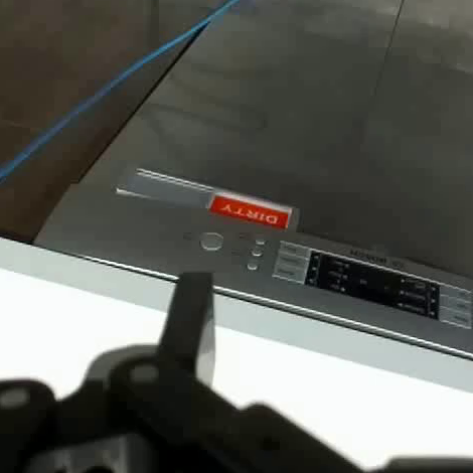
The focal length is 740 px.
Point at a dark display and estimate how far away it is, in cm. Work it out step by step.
Pixel: (345, 277)
Edges: (308, 267), (438, 301)
Span in pixels = √((438 - 308)² + (301 - 267)²) = 134 px
True span ≈ 11.8 cm
Depth = focal length × true span / span in pixels = 740 × 11.8 / 134 = 65.2 cm
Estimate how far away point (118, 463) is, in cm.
11.4
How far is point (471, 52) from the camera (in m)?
1.28
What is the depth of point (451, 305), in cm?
65.2
